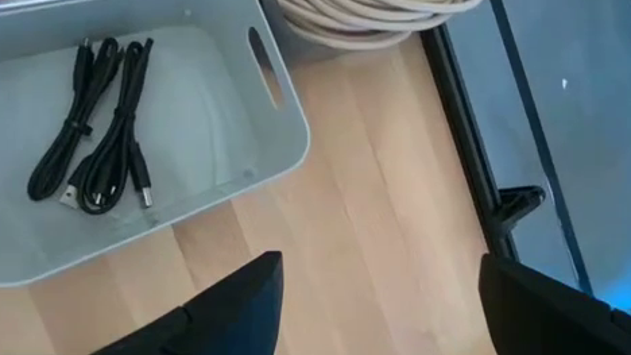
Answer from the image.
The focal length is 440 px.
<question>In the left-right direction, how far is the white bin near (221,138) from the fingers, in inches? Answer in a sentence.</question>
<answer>With respect to the gripper tips, the lateral displacement of the white bin near (221,138) is 4.1 inches to the left.</answer>
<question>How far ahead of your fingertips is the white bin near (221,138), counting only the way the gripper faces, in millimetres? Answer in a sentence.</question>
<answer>Moving straight along its axis, the tool tip reaches the level of the white bin near (221,138) after 237 millimetres.</answer>
